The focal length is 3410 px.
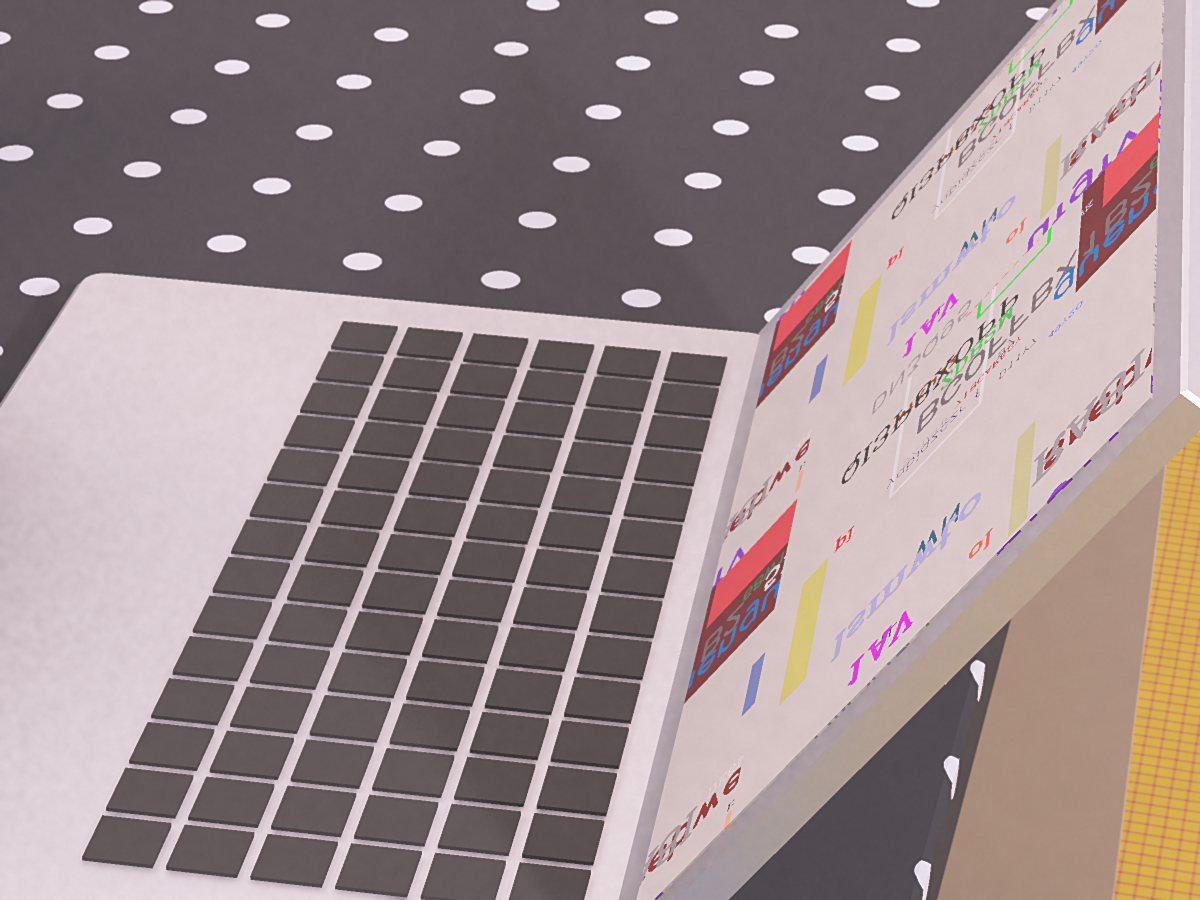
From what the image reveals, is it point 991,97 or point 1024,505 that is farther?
point 991,97

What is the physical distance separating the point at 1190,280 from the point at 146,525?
12.37 inches

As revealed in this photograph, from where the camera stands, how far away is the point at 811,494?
81.5cm

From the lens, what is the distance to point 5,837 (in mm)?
758

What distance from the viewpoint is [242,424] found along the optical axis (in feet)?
3.034

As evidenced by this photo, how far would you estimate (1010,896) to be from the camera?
5.861 ft

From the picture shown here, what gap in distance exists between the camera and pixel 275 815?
0.766 meters

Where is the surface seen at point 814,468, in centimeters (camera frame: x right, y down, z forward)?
(5.2, 0.4, 82.8)

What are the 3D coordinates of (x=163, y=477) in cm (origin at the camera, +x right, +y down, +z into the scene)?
(-11.5, 0.7, 89.9)

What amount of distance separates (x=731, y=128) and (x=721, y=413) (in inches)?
8.66

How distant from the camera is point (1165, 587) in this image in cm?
214.2

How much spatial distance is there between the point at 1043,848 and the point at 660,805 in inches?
40.90

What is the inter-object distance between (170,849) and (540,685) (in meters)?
0.105

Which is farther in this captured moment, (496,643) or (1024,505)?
(496,643)

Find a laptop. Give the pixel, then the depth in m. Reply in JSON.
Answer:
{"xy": [582, 527], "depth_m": 0.880}

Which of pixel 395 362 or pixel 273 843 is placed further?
pixel 395 362

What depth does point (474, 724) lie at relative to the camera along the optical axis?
0.801m

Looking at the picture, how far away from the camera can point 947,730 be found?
0.825 meters
